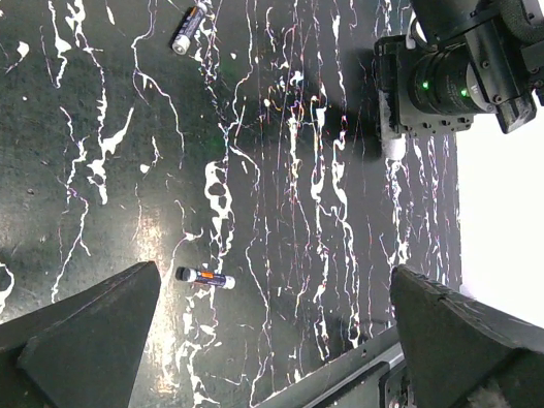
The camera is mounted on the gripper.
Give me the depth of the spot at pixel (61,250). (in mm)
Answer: Depth: 224 millimeters.
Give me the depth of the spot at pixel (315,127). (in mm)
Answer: Depth: 405 millimeters.
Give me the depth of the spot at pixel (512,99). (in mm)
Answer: Depth: 292 millimeters.
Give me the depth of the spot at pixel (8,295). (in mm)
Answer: Depth: 204 millimeters.
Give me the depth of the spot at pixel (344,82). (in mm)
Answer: Depth: 450 millimeters.
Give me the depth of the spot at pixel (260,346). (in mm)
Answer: Depth: 337 millimeters.
